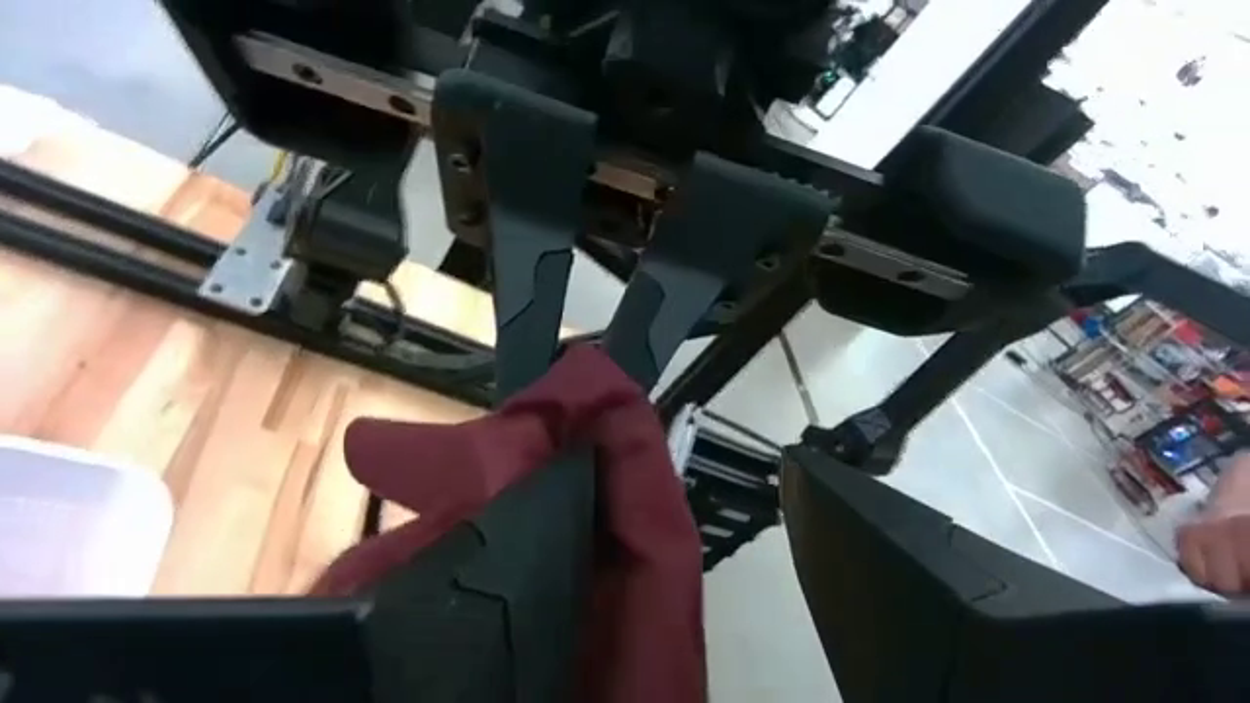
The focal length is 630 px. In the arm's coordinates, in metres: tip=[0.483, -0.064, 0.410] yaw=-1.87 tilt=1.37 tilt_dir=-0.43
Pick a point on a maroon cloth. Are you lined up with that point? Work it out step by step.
Maroon cloth: at (641, 469)
Going straight down, the gripper lands at: (683, 475)
Offset right in the image ≈ -0.009 m
Offset up in the image ≈ -0.003 m
Image right, in the arm's axes = (cos(yaw), sin(yaw)) = (cos(-1.87), sin(-1.87)) = (-0.295, -0.956)
Image up, in the arm's axes = (-sin(yaw), cos(yaw)) = (0.956, -0.295)
Move = offset right * image right + offset up * image up = -0.009 * (-0.295, -0.956) + (-0.003) * (0.956, -0.295) = (0.000, 0.009) m
Target = tip + move = (0.483, -0.064) + (0.000, 0.009) = (0.483, -0.055) m
Length of the move = sqrt(0.000^2 + 0.009^2) = 0.009 m
Lined up (within 0.02 m)? 0.009 < 0.02, so yes
